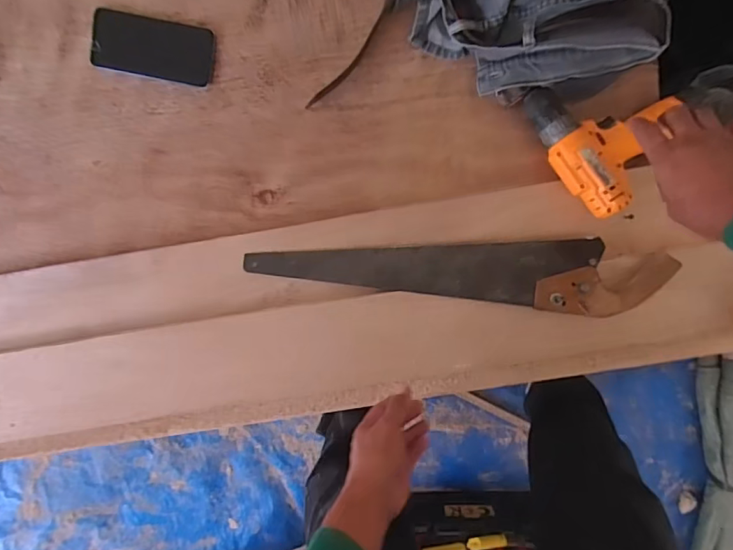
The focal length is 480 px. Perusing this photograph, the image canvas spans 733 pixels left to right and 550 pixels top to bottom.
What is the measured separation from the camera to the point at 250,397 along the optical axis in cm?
70.3

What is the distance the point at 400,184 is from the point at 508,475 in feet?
2.572

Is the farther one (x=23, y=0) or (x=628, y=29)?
(x=23, y=0)

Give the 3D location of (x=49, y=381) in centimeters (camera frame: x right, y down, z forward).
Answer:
(-45.5, 15.3, 69.2)

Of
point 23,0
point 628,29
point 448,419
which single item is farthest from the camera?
point 448,419

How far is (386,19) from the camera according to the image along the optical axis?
61.7cm

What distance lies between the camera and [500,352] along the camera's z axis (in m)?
0.670

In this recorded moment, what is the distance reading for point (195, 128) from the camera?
0.653 m

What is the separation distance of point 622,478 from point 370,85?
0.626m

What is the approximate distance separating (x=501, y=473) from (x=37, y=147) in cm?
108.6

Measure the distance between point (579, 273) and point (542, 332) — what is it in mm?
94

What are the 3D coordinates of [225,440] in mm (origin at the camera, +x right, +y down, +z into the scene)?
(-319, 374, 1085)

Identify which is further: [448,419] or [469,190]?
[448,419]

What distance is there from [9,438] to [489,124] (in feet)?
2.679

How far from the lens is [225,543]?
3.711 feet

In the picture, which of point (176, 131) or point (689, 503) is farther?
point (689, 503)

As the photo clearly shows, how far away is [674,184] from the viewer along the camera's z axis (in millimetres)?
460

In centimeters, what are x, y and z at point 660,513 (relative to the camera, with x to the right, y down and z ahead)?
(36.6, 29.7, 59.2)

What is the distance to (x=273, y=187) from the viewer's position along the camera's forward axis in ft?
2.186

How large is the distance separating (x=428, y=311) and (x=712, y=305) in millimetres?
393

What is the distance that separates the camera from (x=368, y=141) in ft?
2.178

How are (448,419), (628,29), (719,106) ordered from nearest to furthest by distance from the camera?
(628,29)
(719,106)
(448,419)

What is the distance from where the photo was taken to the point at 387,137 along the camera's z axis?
66.3 centimetres
